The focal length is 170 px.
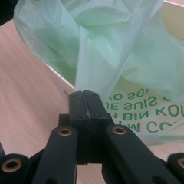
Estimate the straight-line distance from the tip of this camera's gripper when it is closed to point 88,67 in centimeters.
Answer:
5.5

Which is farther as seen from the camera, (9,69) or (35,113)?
(9,69)

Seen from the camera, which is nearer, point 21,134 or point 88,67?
point 88,67

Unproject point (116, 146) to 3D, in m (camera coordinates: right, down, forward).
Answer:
(0.009, 0.021, 0.068)

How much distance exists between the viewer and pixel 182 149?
0.837 ft

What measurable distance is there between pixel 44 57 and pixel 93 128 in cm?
11.6

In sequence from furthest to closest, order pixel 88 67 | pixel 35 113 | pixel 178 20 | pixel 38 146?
pixel 35 113, pixel 38 146, pixel 178 20, pixel 88 67

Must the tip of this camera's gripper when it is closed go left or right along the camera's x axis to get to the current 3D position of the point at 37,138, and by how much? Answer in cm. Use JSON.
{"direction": "left", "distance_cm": 8.8}

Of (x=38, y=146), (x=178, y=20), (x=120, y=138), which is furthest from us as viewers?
(x=38, y=146)

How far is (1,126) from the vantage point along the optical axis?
11.83 inches

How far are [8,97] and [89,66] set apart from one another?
25.5 cm

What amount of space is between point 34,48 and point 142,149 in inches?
5.81

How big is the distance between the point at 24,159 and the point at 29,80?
328 millimetres

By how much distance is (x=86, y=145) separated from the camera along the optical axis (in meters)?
0.09

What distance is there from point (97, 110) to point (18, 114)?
10.52 inches

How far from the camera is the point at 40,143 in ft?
0.91

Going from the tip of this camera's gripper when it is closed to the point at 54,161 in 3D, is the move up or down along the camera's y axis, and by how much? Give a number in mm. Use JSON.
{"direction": "down", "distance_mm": 18}

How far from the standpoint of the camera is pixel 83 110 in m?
0.09

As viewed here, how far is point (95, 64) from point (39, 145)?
186mm

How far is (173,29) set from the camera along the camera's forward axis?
22.4 cm

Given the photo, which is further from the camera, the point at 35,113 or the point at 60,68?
the point at 35,113

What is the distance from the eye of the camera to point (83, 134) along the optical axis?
0.276 ft

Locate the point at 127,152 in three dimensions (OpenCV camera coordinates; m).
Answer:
(0.013, 0.022, 0.064)

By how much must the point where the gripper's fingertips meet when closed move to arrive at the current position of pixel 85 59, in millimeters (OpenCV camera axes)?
(1, -38, 48)

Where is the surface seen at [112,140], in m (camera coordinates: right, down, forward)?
(0.008, 0.020, 0.071)

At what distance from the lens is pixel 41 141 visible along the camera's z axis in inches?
10.94

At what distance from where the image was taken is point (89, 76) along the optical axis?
0.512 ft
